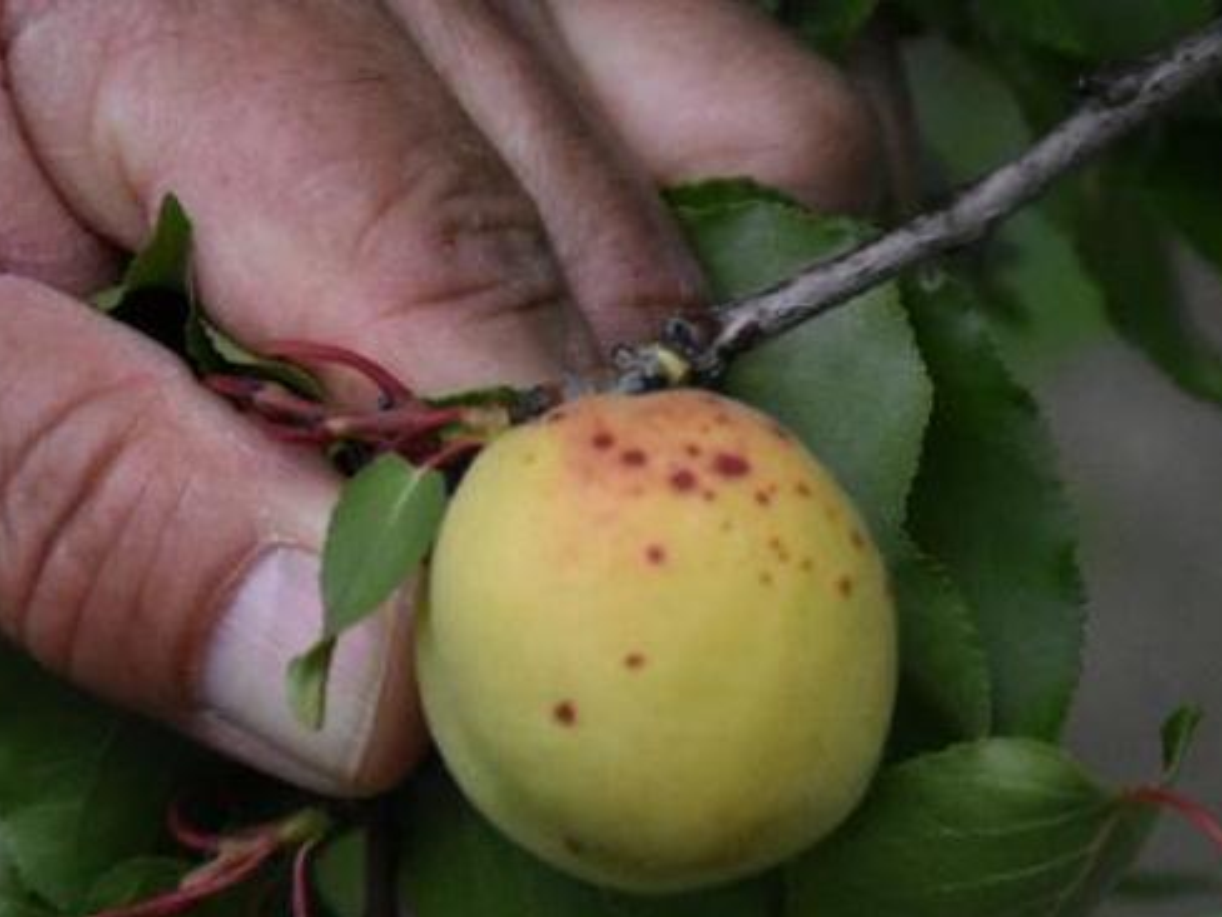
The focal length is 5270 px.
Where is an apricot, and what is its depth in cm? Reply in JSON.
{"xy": [657, 642], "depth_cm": 43.8}
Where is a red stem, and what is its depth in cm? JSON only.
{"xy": [1220, 840], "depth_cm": 46.2}
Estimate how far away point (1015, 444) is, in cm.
50.1
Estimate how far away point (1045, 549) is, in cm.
50.2
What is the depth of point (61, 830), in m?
0.52
